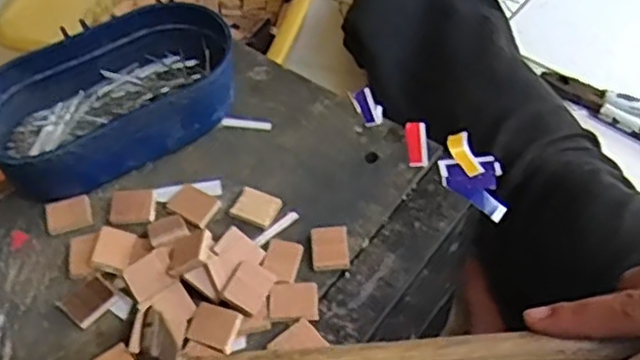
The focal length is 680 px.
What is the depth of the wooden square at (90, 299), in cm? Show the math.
Edges: (69, 317), (108, 283)
Actual size ≈ 2.7 cm
Size in the image = √((108 − 69)² + (317 − 283)²) = 52 px
Depth = focal length × actual size / size in the image = 680 × 2.7 / 52 = 35.3 cm
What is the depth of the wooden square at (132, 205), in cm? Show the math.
Edges: (110, 207), (155, 207)
Actual size ≈ 2.6 cm
Size in the image = 155 − 110 = 45 px
Depth = focal length × actual size / size in the image = 680 × 2.6 / 45 = 39.3 cm
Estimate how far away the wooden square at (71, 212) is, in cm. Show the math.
Edges: (45, 221), (91, 209)
Actual size ≈ 2.7 cm
Size in the image = √((91 − 45)² + (221 − 209)²) = 48 px
Depth = focal length × actual size / size in the image = 680 × 2.7 / 48 = 38.3 cm
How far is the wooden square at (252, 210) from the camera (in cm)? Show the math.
Edges: (236, 199), (276, 216)
Actual size ≈ 2.5 cm
Size in the image = √((276 − 236)² + (216 − 199)²) = 43 px
Depth = focal length × actual size / size in the image = 680 × 2.5 / 43 = 39.5 cm
